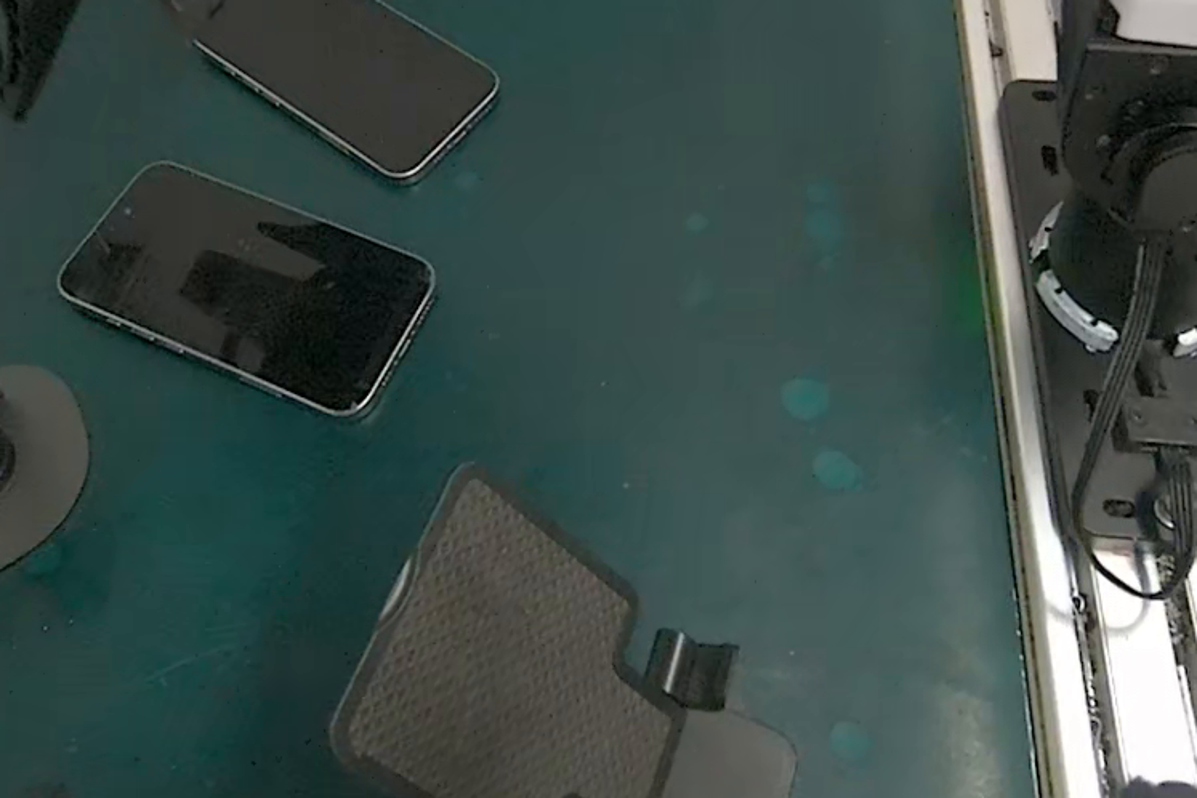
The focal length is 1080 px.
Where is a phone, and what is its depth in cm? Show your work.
Pixel: (231, 279)
Edges: (213, 365), (279, 205)
Span in the image = √((279 - 213)² + (365 - 205)²) = 173 px
Real span ≈ 7.0 cm
Depth = focal length × real span / span in the image = 1080 × 7.0 / 173 = 43.7 cm
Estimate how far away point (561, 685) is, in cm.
26.0
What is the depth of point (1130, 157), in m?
0.31
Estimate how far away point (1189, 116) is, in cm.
29.6
